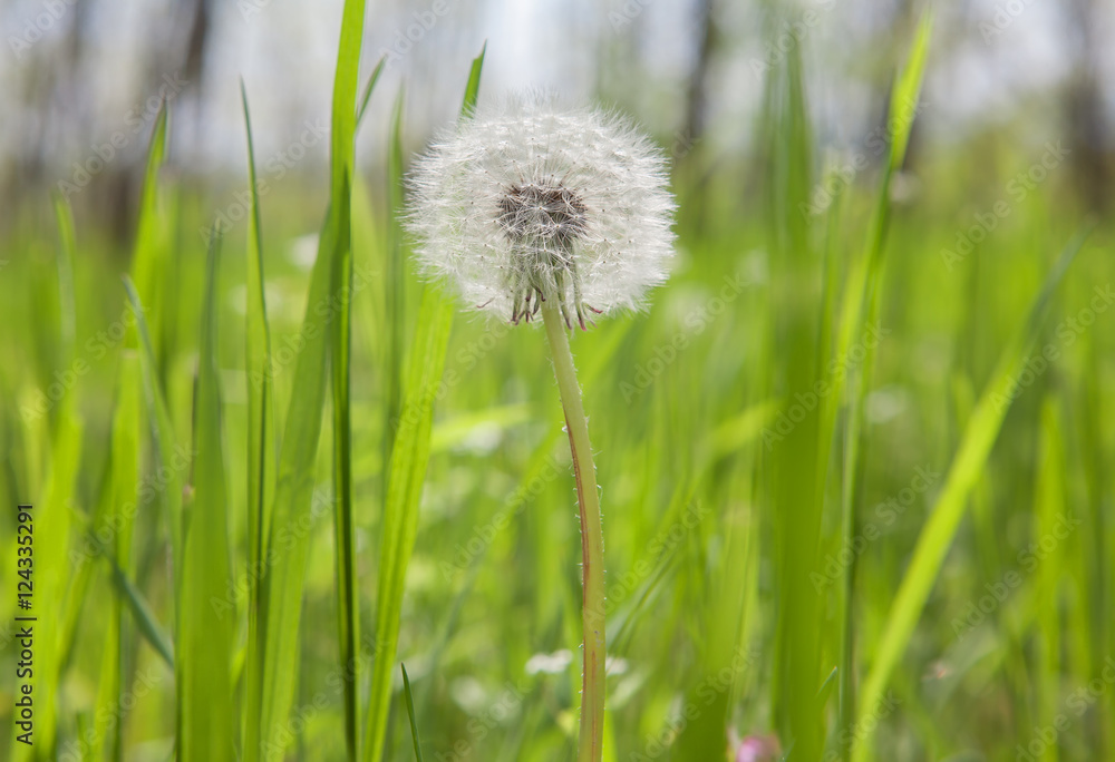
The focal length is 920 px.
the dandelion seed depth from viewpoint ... 15.3 cm
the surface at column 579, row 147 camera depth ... 16.0 cm
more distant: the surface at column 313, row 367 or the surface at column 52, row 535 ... The surface at column 52, row 535
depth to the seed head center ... 15.3 cm
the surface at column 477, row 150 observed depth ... 15.6 cm
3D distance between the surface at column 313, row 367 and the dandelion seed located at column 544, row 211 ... 4.6 cm
